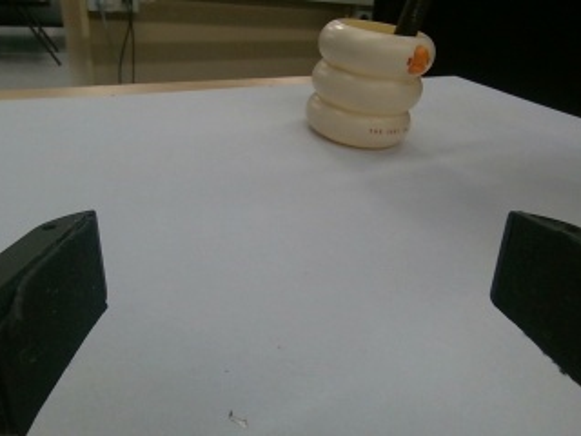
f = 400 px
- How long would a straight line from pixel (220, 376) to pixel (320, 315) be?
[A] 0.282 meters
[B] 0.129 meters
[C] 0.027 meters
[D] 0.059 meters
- D
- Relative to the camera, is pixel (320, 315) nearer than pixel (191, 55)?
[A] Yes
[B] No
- A
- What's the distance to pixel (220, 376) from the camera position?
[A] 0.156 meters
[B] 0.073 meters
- A
